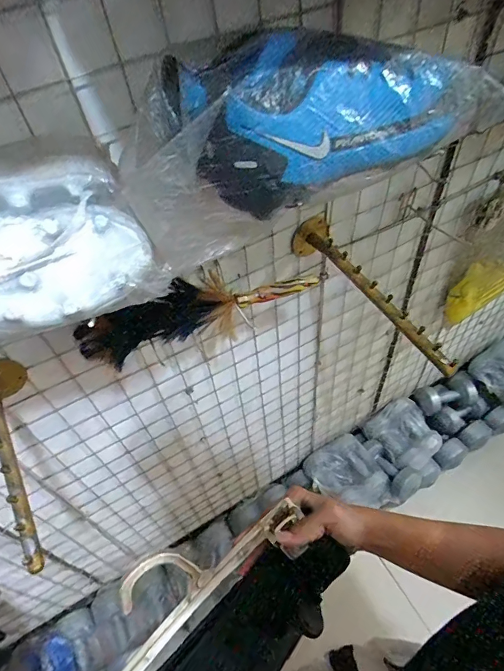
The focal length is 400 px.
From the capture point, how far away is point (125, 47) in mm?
359

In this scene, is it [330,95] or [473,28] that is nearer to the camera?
[330,95]

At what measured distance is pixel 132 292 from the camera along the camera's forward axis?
12.03 inches

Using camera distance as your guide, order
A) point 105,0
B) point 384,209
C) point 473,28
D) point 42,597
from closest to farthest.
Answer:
point 105,0, point 473,28, point 384,209, point 42,597

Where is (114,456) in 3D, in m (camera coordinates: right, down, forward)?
(-0.266, 0.235, 0.779)

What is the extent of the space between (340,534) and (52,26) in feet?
1.668

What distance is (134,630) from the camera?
1.117m

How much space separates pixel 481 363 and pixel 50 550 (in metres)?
1.389

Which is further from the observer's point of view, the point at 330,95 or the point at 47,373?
the point at 47,373

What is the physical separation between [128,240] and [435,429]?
130.4 centimetres

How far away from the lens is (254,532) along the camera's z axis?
0.377 m

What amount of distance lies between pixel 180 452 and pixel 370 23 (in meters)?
0.811

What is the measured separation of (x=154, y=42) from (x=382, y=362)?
0.939m

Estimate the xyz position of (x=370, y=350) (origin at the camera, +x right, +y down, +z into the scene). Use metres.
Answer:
(0.305, 0.038, 1.035)

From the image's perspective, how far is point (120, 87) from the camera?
37.6 centimetres

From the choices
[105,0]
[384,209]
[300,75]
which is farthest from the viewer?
[384,209]

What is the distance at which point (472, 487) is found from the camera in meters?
1.448

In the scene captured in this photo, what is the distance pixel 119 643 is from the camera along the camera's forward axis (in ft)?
3.578

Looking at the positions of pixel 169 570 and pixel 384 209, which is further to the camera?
pixel 169 570

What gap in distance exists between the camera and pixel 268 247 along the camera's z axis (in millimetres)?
620

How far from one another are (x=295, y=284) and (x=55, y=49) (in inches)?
13.91

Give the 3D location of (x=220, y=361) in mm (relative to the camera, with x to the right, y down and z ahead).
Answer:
(-59, 48, 747)

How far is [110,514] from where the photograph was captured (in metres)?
0.910
